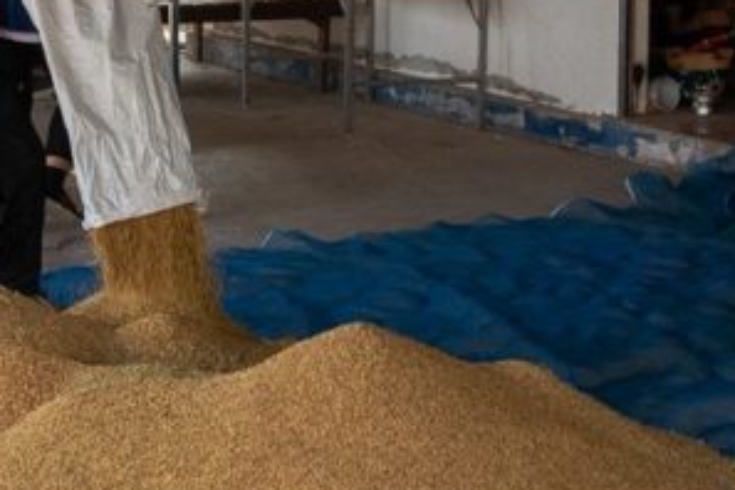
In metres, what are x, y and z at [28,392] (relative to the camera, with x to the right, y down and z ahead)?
(-0.63, 0.27, 3.99)

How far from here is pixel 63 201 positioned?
6.72 metres

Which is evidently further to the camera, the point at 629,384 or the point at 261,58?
the point at 261,58

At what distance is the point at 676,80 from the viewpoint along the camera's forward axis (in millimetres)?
8419

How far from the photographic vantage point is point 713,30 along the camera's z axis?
8.70 meters

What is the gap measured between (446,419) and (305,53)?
6324 mm

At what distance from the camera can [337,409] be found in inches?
147

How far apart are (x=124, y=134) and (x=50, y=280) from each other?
1107 millimetres

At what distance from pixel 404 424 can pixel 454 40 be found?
5.63 m

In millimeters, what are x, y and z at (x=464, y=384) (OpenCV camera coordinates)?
(176, 255, 3966)

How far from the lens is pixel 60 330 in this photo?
440cm

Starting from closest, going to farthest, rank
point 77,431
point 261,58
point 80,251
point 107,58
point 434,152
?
point 77,431 < point 107,58 < point 80,251 < point 434,152 < point 261,58

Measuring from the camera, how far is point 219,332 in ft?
15.8

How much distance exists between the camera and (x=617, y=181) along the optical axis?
25.3 feet

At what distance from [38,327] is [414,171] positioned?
3669 millimetres

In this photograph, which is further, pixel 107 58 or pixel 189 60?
pixel 189 60

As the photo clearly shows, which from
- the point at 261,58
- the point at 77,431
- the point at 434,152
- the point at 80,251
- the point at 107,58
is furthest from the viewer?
the point at 261,58

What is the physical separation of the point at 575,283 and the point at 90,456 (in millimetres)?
2369

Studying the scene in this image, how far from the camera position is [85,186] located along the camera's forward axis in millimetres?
4888

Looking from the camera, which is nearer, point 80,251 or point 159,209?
point 159,209

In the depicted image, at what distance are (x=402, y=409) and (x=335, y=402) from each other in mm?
119

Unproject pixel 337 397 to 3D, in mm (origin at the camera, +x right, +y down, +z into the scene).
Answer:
(-52, 264, 3759)

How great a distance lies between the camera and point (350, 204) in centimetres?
725
